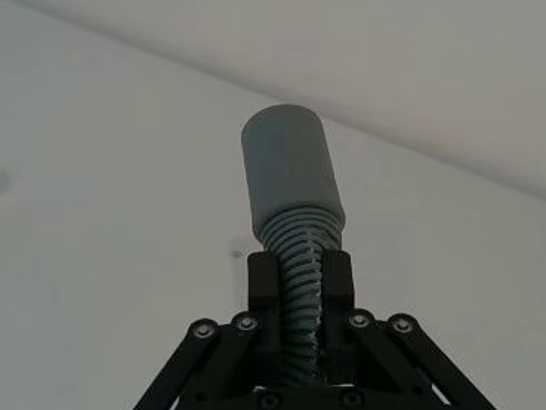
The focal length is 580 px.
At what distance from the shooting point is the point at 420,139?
0.454 m

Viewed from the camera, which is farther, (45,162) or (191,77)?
(191,77)

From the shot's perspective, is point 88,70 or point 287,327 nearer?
point 287,327

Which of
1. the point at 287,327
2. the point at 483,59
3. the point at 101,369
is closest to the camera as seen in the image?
the point at 287,327

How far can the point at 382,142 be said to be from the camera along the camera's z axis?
0.443 metres

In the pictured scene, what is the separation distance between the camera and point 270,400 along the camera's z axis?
0.117 meters

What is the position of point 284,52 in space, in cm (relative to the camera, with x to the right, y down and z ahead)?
(1.0, -12.6, 48.1)

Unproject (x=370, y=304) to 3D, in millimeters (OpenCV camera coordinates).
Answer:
(51, 52, 306)

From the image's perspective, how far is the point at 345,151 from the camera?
0.430m

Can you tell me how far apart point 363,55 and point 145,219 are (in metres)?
0.210

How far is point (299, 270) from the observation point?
0.165 metres

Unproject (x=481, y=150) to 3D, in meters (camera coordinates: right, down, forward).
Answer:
(0.156, -0.041, 0.433)

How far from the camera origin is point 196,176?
1.304 feet

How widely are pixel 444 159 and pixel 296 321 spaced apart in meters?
0.327

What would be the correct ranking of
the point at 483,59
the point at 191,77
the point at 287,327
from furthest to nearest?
the point at 191,77 → the point at 483,59 → the point at 287,327

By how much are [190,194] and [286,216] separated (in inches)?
8.45

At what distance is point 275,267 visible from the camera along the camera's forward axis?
0.164 meters

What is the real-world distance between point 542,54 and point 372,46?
11.9cm

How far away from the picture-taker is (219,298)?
0.307 metres

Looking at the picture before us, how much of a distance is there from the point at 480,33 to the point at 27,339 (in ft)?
1.088

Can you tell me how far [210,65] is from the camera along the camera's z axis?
0.535 meters

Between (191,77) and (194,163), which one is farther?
(191,77)

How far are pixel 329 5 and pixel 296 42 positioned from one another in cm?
4.5
